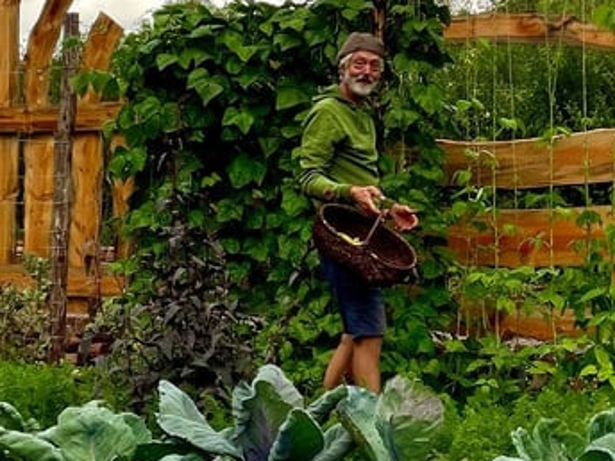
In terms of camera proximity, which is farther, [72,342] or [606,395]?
[72,342]

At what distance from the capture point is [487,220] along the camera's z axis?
19.3 feet

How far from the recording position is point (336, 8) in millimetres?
5836

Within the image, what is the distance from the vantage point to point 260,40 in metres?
6.06

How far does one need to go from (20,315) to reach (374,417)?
425cm

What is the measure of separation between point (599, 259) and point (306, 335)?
1444 mm

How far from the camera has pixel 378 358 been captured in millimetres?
4924

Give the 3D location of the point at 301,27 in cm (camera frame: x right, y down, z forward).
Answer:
(-3, -101, 588)

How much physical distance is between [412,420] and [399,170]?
2.93 m

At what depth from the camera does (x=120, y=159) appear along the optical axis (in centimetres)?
627

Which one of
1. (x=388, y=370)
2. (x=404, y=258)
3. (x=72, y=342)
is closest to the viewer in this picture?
(x=404, y=258)

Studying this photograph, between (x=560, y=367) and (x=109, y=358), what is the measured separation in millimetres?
2161

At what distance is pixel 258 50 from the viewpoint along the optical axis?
19.5 ft

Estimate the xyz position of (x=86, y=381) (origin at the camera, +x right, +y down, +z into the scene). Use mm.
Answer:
(-950, 651, 5129)

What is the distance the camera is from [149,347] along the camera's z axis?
4.46 meters

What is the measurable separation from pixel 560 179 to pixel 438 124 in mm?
654

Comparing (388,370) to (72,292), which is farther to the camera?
(72,292)

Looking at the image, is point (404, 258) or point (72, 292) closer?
point (404, 258)

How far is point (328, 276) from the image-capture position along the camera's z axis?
4905mm

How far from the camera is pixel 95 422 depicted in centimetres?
327

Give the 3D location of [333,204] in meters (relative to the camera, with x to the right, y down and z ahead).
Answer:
(0.11, -0.11, 4.88)

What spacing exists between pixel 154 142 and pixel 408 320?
1.65 metres

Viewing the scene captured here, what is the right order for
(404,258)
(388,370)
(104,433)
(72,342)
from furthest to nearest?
(72,342) > (388,370) > (404,258) > (104,433)
